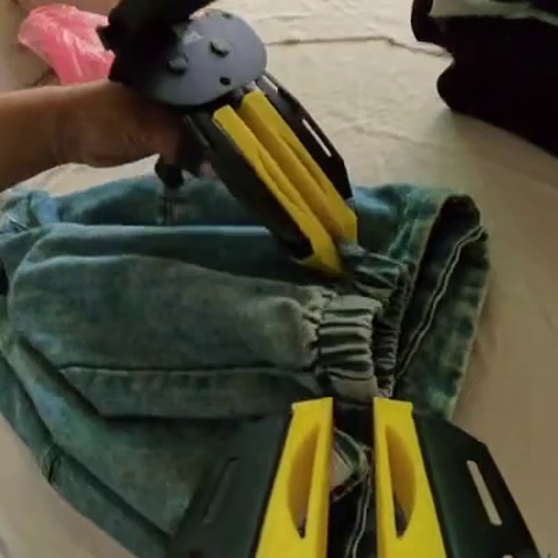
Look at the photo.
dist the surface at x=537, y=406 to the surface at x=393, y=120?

Approximately 297 millimetres.

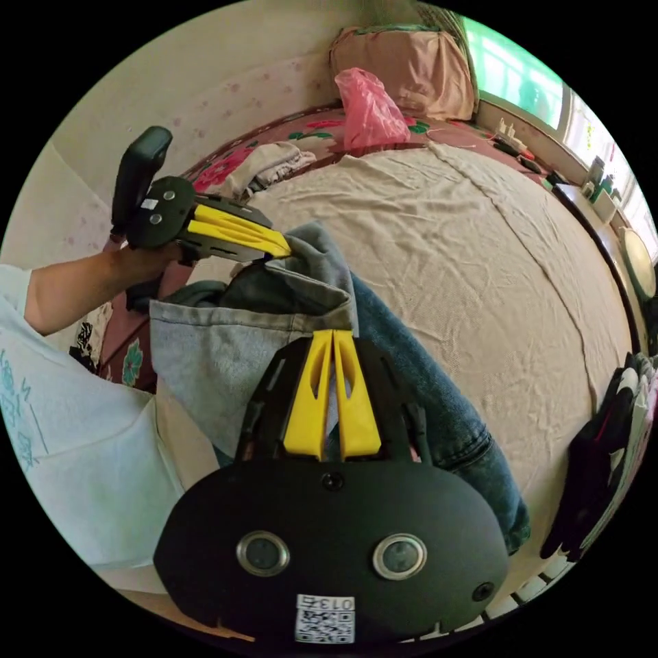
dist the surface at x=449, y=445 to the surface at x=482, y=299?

Approximately 198 millimetres.

